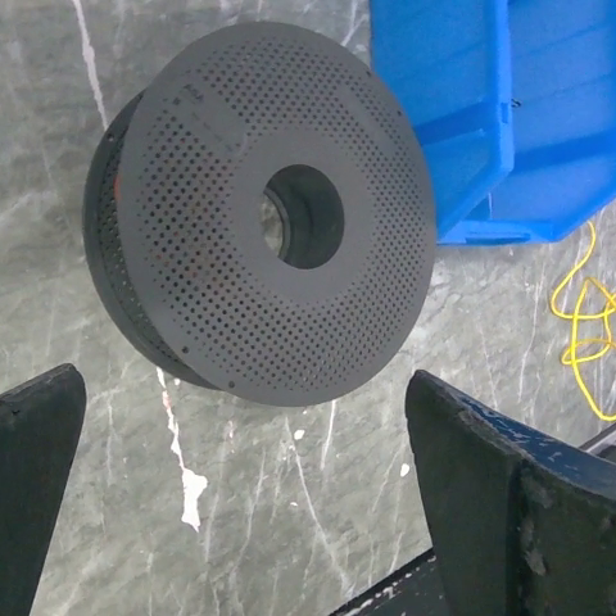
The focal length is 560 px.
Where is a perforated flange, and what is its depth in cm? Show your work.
Location: (268, 118)
Edges: (210, 382), (320, 36)
Size in pixels = √((320 - 210)² + (382 - 36)²) = 363 px
Real size ≈ 19.2 cm
Distance from the camera = focal length · real size / size in pixels = 560 · 19.2 / 363 = 29.6 cm
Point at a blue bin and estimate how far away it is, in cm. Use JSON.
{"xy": [503, 71], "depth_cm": 30.7}
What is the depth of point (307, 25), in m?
0.373
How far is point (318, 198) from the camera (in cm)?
31.9
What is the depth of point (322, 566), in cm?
38.5
